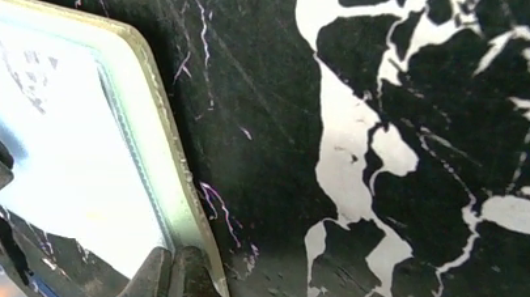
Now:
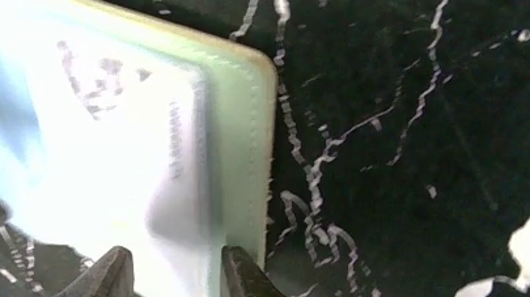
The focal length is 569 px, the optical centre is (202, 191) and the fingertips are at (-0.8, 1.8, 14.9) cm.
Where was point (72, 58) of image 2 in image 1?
[7, 54]
